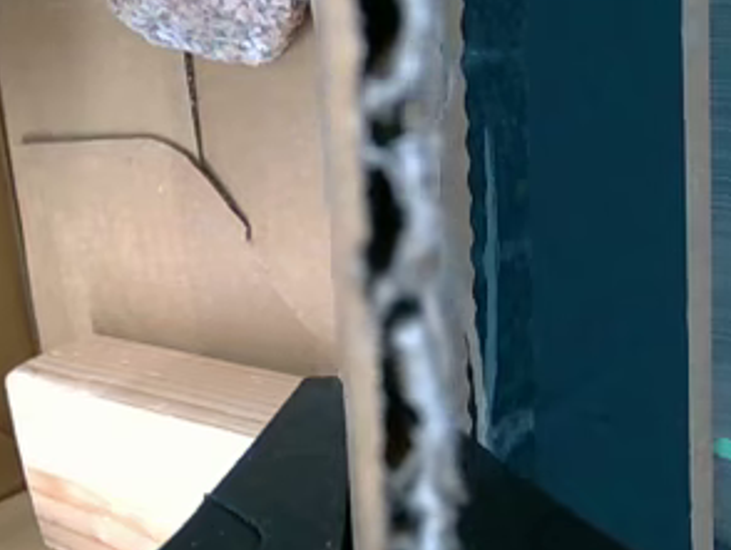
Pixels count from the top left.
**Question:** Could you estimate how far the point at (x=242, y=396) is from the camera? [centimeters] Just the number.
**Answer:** 25

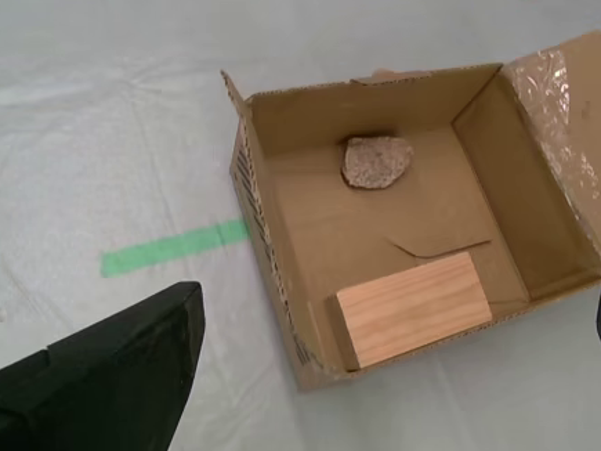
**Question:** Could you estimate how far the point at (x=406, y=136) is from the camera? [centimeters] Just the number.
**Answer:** 53

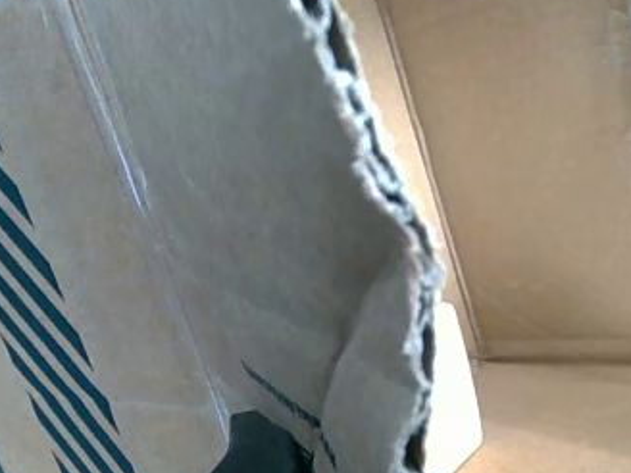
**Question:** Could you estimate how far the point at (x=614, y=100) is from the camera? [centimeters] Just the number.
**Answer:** 30

